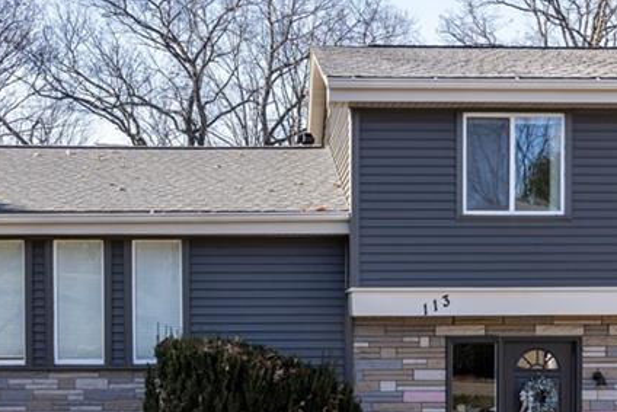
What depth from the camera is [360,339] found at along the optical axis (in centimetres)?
1128

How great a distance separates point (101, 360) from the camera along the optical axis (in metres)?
11.7

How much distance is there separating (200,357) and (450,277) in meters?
2.94

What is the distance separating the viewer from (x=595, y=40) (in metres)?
28.8

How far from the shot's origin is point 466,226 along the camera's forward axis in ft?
36.1

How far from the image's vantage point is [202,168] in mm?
13879

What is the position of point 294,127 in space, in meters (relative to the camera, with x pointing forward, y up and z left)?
(29.83, 2.30, 0.40)

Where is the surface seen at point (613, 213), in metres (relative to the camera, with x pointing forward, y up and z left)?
(11.08, -0.09, -3.41)

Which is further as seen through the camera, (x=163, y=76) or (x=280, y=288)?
(x=163, y=76)

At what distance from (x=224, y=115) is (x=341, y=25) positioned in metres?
4.47

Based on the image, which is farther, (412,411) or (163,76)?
(163,76)

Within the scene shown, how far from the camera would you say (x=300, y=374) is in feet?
32.4

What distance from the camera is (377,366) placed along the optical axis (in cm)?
1128

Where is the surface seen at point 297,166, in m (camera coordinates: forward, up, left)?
(14.08, 0.54, 0.15)

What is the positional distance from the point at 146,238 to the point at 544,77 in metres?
4.87

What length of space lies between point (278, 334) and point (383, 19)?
2059 cm

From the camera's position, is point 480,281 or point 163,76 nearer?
point 480,281

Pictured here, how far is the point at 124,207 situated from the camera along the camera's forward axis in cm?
1172

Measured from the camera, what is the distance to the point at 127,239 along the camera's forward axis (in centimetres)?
1176

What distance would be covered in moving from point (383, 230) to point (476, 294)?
1247mm

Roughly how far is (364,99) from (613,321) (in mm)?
3869
